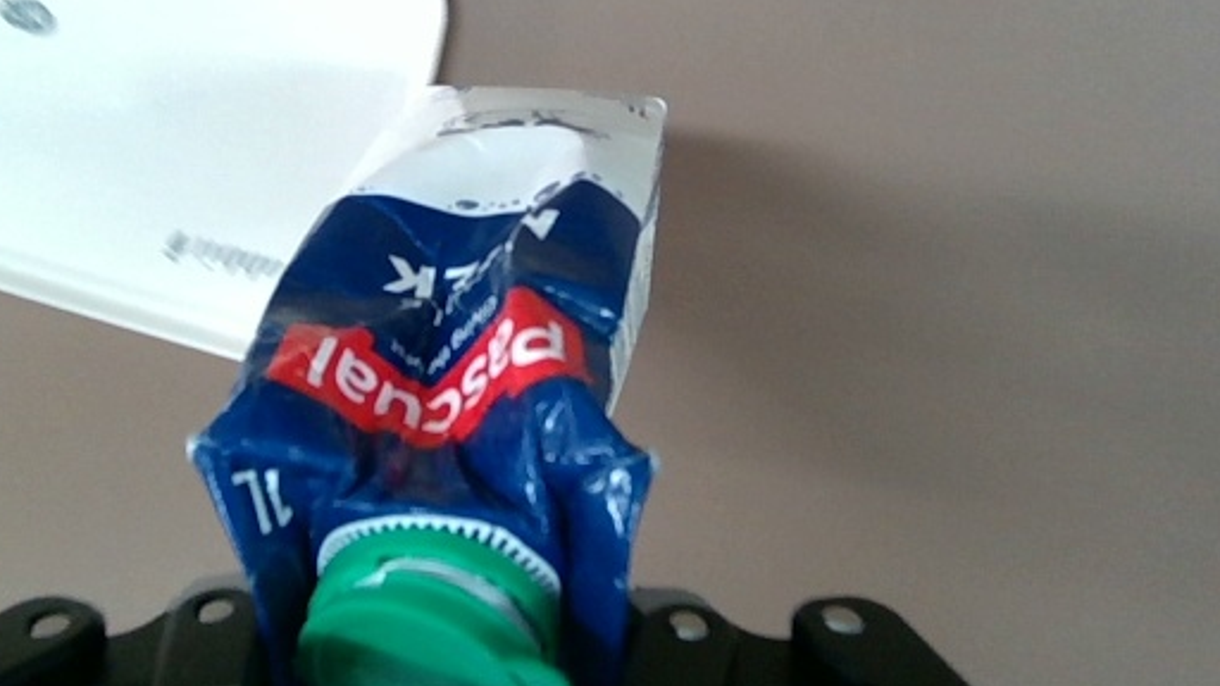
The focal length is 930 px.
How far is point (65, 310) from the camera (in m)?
0.487
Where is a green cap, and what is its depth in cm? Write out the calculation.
Pixel: (439, 660)
Endpoints: (296, 650), (556, 650)
Size in the image = 556 - 296 = 260 px
Actual size ~ 3.1 cm
Depth = focal length * actual size / size in the image = 930 * 3.1 / 260 = 11.1 cm
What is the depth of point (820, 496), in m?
0.449
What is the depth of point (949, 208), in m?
0.402
